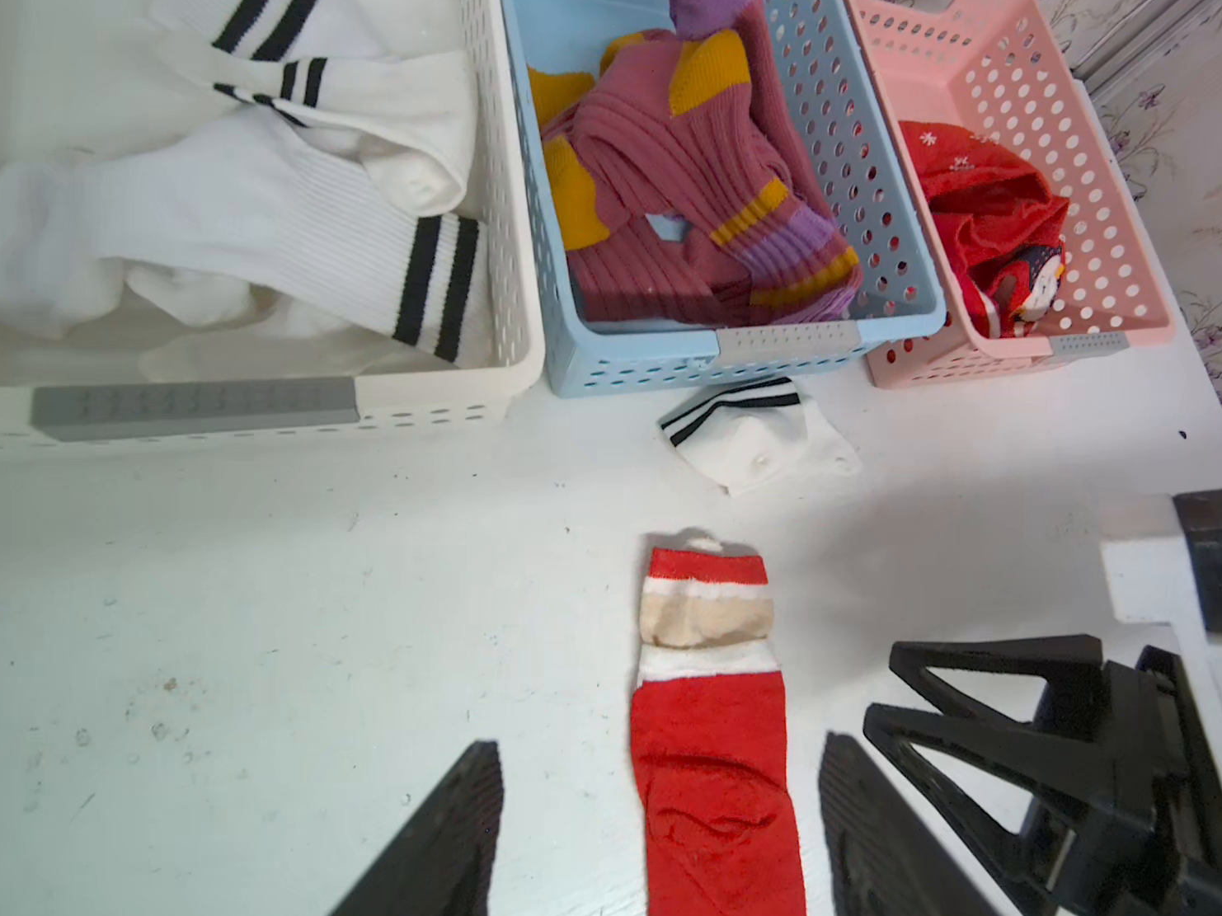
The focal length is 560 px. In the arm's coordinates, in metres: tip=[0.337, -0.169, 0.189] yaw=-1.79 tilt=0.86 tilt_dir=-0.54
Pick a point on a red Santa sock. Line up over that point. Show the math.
Red Santa sock: pixel (728, 904)
Going straight down, the gripper lands at: (532, 699)
Error right in the image ≈ 0.094 m
Error up in the image ≈ -0.083 m
Image right, in the arm's axes = (cos(yaw), sin(yaw)) = (cos(-1.79), sin(-1.79)) = (-0.217, -0.976)
Image up, in the arm's axes = (-sin(yaw), cos(yaw)) = (0.976, -0.217)
Move = error right × image right + error up × image up = 0.094 × (-0.217, -0.976) + (-0.083) × (0.976, -0.217) = (-0.101, -0.074) m
Goal = tip + move = (0.337, -0.169) + (-0.101, -0.074) = (0.236, -0.243) m
Distance to move = √((-0.101)² + (-0.074)²) = 0.125 m
Lined up before the move (within 0.02 m)? 0.125 ≥ 0.02, so no
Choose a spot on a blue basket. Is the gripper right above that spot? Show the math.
Blue basket: pixel (574, 7)
Going straight down, the gripper lands at: (532, 699)
Error right in the image ≈ -0.004 m
Error up in the image ≈ 0.401 m
Image right, in the arm's axes = (cos(yaw), sin(yaw)) = (cos(-1.79), sin(-1.79)) = (-0.217, -0.976)
Image up, in the arm's axes = (-sin(yaw), cos(yaw)) = (0.976, -0.217)
Move = error right × image right + error up × image up = -0.004 × (-0.217, -0.976) + 0.401 × (0.976, -0.217) = (0.392, -0.083) m
Goal = tip + move = (0.337, -0.169) + (0.392, -0.083) = (0.729, -0.252) m
Distance to move = √(0.392² + (-0.083)²) = 0.401 m
Lined up (within 0.02 m)? 0.401 ≥ 0.02, so no
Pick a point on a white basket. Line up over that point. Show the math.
White basket: pixel (19, 62)
Going straight down, the gripper lands at: (532, 699)
Error right in the image ≈ -0.246 m
Error up in the image ≈ 0.254 m
Image right, in the arm's axes = (cos(yaw), sin(yaw)) = (cos(-1.79), sin(-1.79)) = (-0.217, -0.976)
Image up, in the arm's axes = (-sin(yaw), cos(yaw)) = (0.976, -0.217)
Move = error right × image right + error up × image up = -0.246 × (-0.217, -0.976) + 0.254 × (0.976, -0.217) = (0.301, 0.185) m
Goal = tip + move = (0.337, -0.169) + (0.301, 0.185) = (0.638, 0.016) m
Distance to move = √(0.301² + 0.185²) = 0.353 m
Lined up before the move (within 0.02 m)? 0.353 ≥ 0.02, so no
